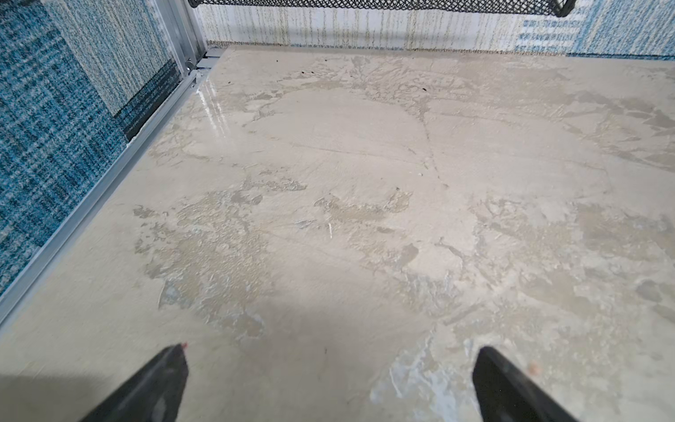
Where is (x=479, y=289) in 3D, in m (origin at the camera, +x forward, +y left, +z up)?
(0.189, -0.086, -0.044)

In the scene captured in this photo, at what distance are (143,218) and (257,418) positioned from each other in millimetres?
159

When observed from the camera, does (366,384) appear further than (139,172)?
No

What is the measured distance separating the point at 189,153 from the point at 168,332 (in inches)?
6.03

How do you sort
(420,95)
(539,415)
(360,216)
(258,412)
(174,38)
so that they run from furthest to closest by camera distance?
(174,38) > (420,95) > (360,216) > (258,412) > (539,415)

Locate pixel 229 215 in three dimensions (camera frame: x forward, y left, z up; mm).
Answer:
(226, 83, -2)

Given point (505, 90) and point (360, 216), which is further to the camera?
point (505, 90)

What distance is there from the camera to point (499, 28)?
0.36 meters

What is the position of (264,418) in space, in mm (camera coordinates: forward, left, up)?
(153, 37, -95)

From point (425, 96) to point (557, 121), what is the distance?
4.84 inches

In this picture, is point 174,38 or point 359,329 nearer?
point 359,329

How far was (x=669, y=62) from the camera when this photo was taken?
0.34m

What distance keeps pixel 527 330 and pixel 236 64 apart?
14.92 inches

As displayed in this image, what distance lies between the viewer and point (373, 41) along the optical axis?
0.39 m

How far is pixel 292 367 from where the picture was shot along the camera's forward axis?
0.543 ft

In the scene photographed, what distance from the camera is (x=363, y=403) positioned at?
156mm

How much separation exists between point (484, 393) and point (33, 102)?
14.59 inches

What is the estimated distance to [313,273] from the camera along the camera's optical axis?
7.75 inches

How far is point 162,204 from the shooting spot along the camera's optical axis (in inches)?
9.20

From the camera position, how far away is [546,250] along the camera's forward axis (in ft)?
0.67

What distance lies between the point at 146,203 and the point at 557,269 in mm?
298

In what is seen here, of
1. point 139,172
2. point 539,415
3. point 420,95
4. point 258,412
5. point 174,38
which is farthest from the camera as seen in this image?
point 174,38

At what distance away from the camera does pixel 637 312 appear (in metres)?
0.18
